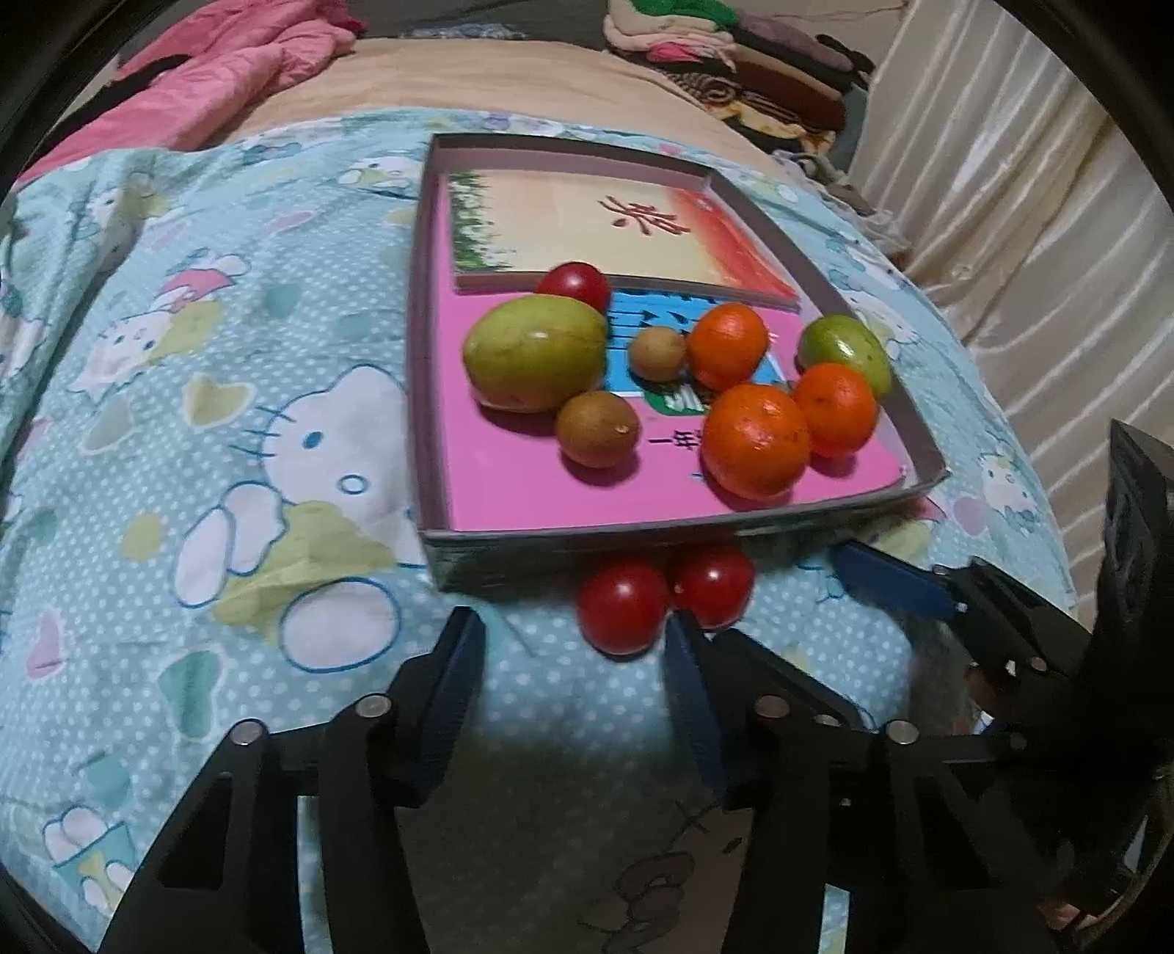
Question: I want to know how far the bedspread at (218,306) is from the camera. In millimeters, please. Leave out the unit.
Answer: 147

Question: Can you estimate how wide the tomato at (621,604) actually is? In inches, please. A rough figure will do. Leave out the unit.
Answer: 1

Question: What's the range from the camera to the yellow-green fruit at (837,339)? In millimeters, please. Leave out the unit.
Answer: 182

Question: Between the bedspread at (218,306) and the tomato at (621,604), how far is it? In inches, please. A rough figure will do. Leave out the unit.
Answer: 9

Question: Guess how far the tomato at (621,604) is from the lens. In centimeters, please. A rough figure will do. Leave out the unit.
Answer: 12

